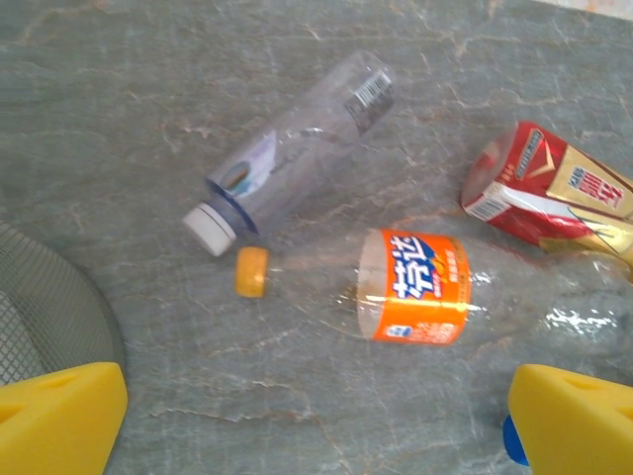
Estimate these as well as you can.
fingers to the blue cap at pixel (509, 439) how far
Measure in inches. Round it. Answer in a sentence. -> The separation between the fingertips and the blue cap at pixel (509, 439) measures 8 in.
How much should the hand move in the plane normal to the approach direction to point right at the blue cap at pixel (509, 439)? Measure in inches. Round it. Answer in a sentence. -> Aligning the claw with the blue cap at pixel (509, 439) in the gripper's own frame takes 5 in right and 6 in down.
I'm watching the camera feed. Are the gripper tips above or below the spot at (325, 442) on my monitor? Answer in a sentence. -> In the photo, the gripper tips are above the spot at (325, 442).
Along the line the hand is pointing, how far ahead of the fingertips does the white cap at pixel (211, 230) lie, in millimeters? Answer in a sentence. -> Counting only the direction the gripper points, the white cap at pixel (211, 230) is ahead of the jaw tips by 145 mm.
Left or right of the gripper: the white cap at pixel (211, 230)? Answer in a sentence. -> The white cap at pixel (211, 230) is positioned to the gripper's left.
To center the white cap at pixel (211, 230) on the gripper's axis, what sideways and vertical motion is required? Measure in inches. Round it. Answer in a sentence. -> To line the gripper up with the white cap at pixel (211, 230) in its own frame, it should move 3 in left and 1 in down.
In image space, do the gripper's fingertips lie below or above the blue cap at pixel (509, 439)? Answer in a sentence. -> In the photo, the gripper's fingertips are above the blue cap at pixel (509, 439).
